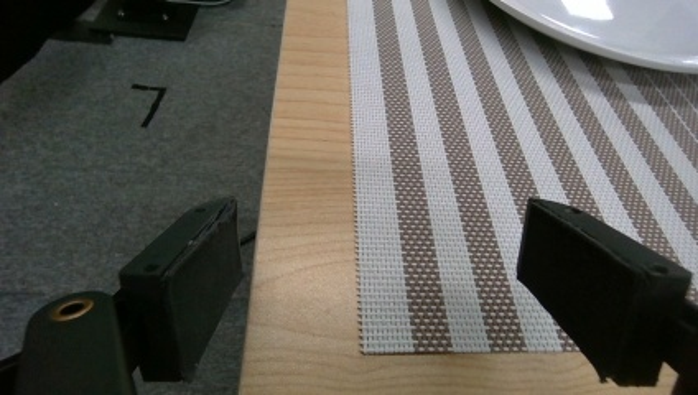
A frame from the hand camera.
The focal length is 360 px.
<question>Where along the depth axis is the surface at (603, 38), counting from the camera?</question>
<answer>I'd estimate 7.9in.</answer>
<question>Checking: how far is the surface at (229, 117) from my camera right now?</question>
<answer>Roughly 39.5in from the viewpoint.</answer>
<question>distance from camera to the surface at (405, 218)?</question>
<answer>4.8in.</answer>
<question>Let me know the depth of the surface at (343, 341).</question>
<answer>The surface at (343, 341) sits about 3.9in away.</answer>
